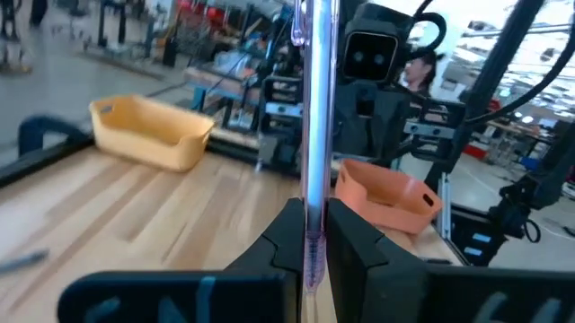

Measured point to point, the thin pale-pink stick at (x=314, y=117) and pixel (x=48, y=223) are 39.2 cm apart.
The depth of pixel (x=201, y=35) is 448.4 cm.
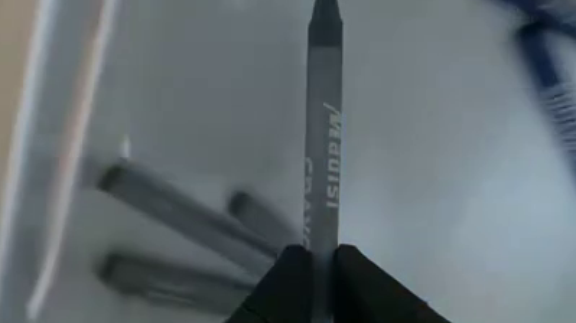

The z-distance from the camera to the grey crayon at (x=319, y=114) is 9.7 cm.
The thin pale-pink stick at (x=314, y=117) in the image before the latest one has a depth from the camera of 9.6 cm.
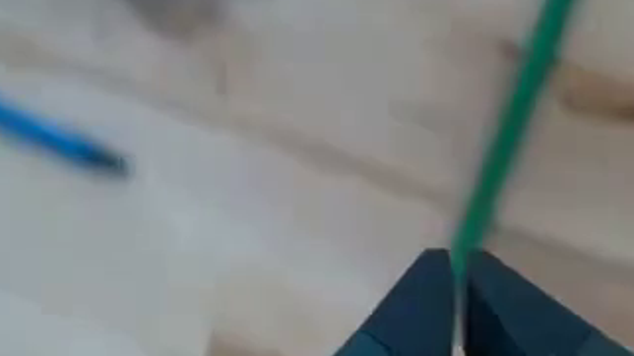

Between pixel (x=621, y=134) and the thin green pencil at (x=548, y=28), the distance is 3.4 cm.
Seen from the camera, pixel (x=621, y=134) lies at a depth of 15.8 cm.
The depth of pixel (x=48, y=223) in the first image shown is 34.2 cm.
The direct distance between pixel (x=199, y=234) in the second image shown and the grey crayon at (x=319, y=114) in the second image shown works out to 6.2 cm.
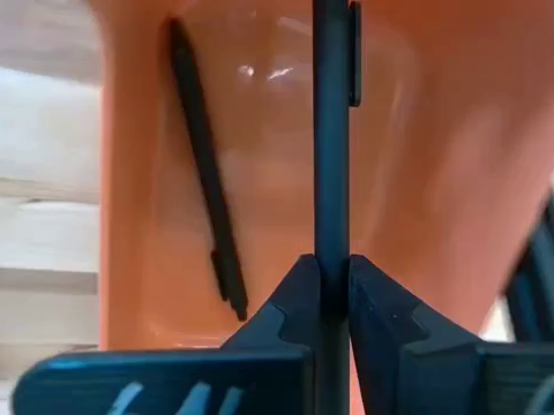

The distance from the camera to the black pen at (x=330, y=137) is 9.1 cm.
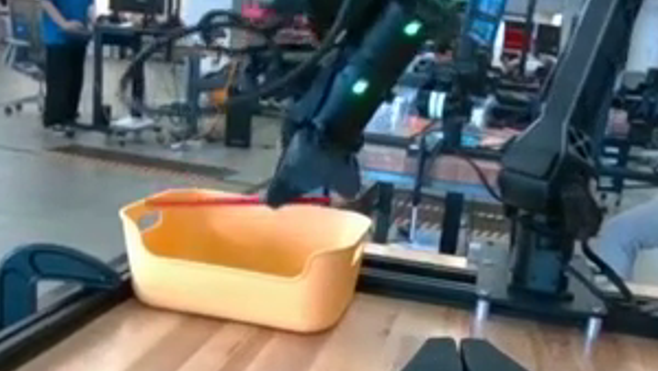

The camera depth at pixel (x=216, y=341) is 56.7 cm.
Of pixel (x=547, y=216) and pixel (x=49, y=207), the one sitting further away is pixel (x=49, y=207).
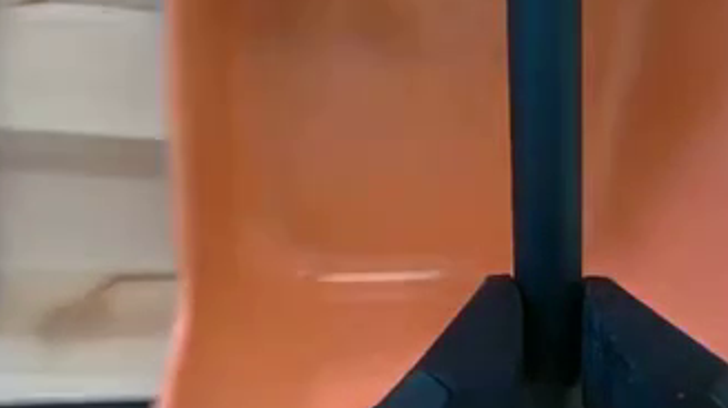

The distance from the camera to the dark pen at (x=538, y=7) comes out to 8.4 cm.
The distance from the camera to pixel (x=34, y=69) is 20.3 cm.
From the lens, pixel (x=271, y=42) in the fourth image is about 16.2 cm away.
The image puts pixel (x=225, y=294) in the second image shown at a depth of 14.7 cm.
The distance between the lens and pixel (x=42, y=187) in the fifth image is 444.8 cm.
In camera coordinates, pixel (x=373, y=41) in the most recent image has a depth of 20.8 cm.
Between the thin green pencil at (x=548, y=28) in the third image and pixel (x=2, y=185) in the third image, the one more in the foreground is the thin green pencil at (x=548, y=28) in the third image.
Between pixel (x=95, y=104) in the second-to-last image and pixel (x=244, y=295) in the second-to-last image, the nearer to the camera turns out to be pixel (x=244, y=295) in the second-to-last image.
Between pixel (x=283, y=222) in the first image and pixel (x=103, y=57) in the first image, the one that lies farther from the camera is pixel (x=103, y=57) in the first image.
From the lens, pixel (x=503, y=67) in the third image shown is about 16.5 cm away.
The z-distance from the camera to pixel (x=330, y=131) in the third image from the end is 9.1 cm.
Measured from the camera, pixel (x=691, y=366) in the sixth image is 7.1 cm away.
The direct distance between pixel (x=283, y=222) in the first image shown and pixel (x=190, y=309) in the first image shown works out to 4.9 cm.
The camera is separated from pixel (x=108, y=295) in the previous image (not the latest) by 61.3 cm.
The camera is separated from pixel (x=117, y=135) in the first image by 51.3 cm.
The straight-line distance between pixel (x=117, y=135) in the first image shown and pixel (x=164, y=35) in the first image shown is 470.8 cm.
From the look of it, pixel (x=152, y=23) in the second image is 11.8 cm from the camera.
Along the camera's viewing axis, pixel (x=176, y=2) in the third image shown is 19.6 cm out.
